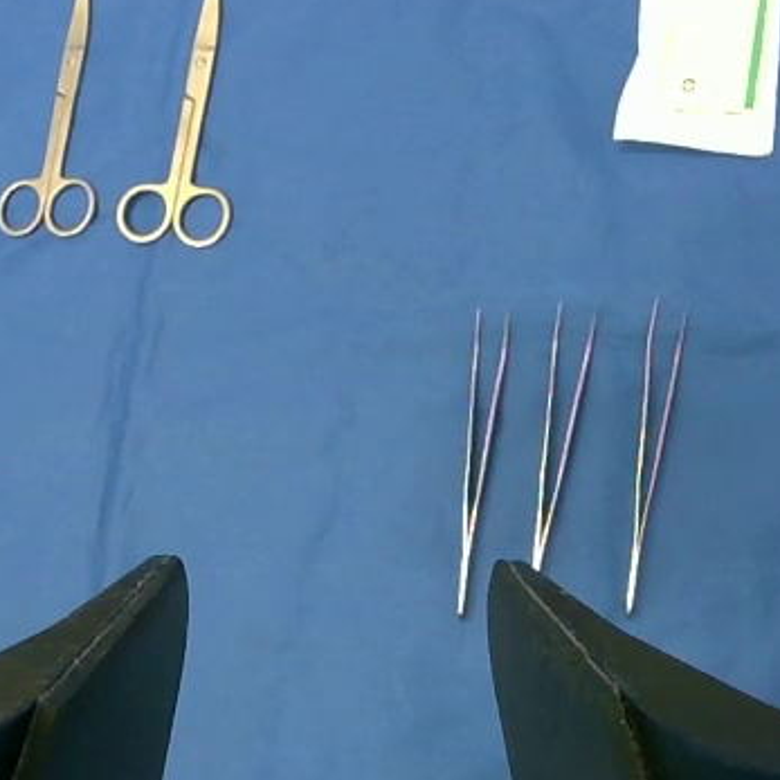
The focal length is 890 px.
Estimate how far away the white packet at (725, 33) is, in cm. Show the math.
Actual size: about 5.3 cm
Opposite edges: (640, 27), (779, 37)
Size in the image = sqrt((779 - 640)^2 + (37 - 27)^2) = 139 px
Depth = focal length * actual size / size in the image = 890 * 5.3 / 139 = 33.9 cm
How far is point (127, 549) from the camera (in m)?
0.375
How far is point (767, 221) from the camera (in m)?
0.335
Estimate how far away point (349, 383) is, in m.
0.364
